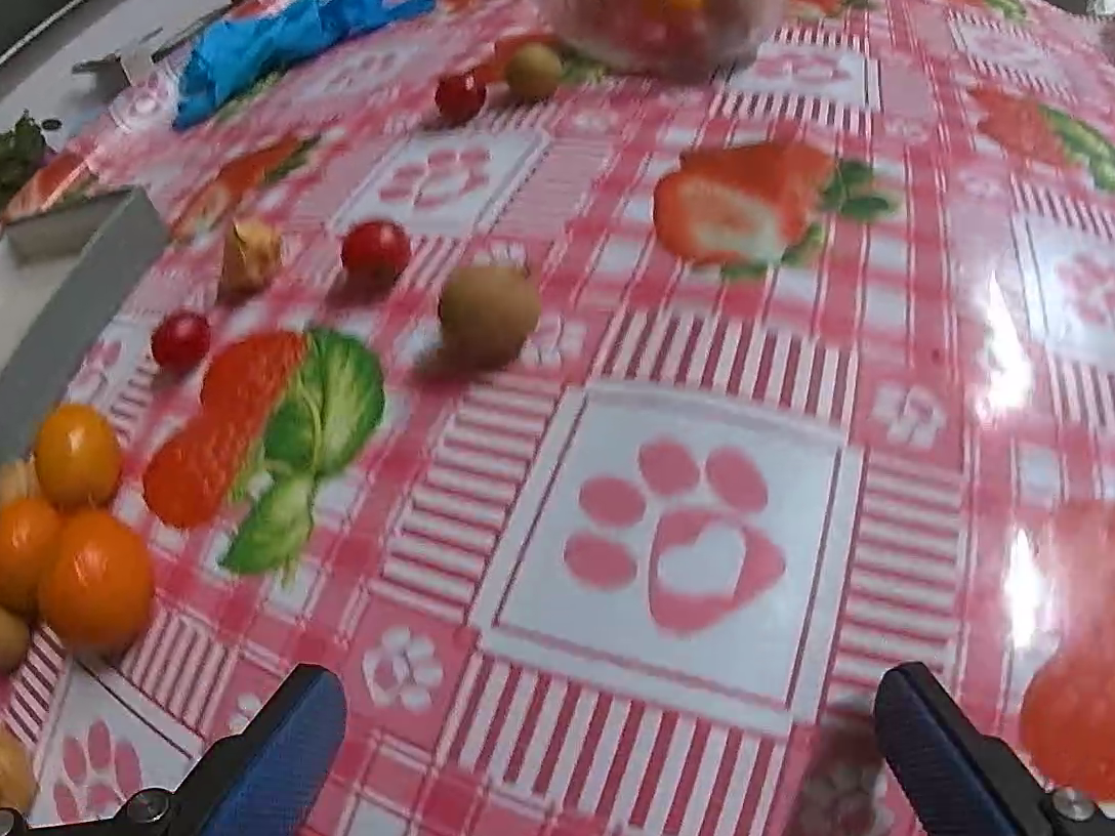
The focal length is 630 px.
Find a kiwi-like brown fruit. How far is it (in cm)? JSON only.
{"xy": [489, 306], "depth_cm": 15.3}
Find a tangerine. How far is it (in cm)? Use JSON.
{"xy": [96, 588], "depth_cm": 12.2}
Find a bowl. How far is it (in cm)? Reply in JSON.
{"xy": [603, 1], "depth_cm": 20.4}
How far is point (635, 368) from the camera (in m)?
0.160
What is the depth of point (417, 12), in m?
0.346
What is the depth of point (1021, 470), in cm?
13.3
